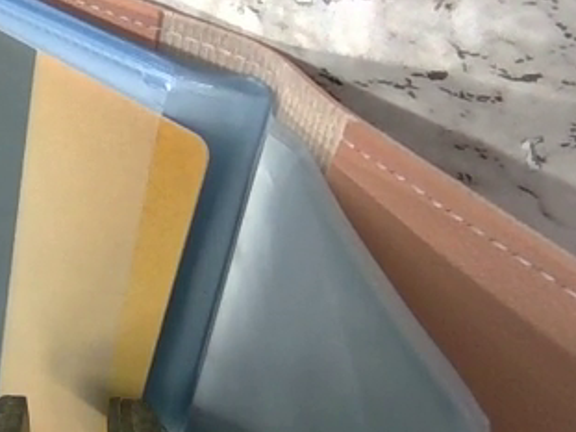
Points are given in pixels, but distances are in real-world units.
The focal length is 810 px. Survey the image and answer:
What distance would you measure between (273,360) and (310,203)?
25 mm

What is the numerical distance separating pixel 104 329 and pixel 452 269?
0.200ft

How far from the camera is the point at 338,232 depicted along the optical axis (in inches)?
4.62

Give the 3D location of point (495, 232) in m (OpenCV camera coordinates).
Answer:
(0.025, 0.002, 0.108)

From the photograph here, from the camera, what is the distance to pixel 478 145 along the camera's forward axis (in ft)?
0.376

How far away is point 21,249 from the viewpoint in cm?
14.4

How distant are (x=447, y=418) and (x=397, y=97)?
0.044 metres

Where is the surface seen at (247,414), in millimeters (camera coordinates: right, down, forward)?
(-7, 32, 130)

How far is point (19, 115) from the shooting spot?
0.441 ft

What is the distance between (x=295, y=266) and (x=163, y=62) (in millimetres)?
36

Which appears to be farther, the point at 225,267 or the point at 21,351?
the point at 21,351

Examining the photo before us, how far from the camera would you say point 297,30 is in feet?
0.402

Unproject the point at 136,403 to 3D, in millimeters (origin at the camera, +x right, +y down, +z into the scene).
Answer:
(-25, 32, 132)

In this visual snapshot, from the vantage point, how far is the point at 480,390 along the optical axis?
0.114 m

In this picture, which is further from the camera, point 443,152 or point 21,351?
point 21,351

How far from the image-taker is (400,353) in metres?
0.113

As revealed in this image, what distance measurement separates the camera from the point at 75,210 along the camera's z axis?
13.4 cm

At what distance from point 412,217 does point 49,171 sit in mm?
61

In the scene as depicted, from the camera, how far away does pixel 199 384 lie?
13.6cm

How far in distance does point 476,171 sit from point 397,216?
1.2cm
